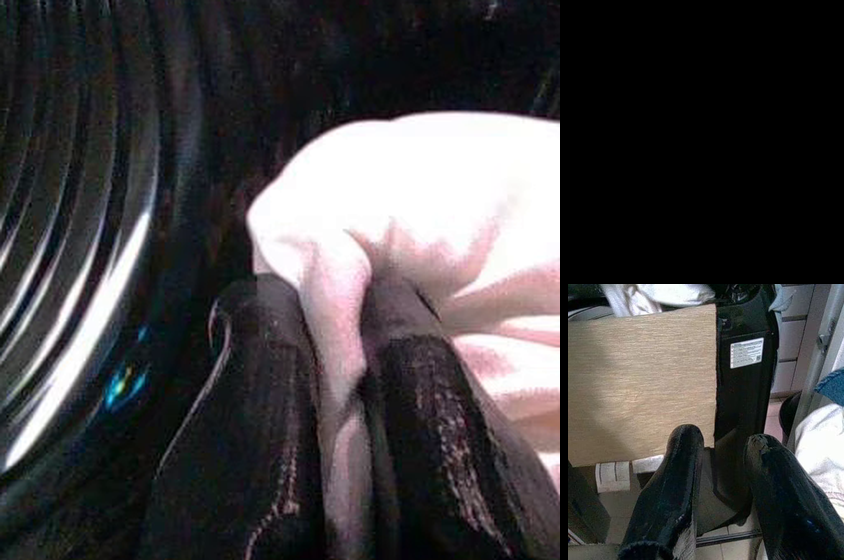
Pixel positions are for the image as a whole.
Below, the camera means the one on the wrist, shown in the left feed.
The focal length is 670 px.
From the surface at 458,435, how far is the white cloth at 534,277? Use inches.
1.6 inches
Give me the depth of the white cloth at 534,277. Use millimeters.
95 millimeters
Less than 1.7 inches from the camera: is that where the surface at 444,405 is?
No
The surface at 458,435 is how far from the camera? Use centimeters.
6.3 centimeters
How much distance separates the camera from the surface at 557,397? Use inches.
3.5 inches
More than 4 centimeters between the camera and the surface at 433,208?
Yes
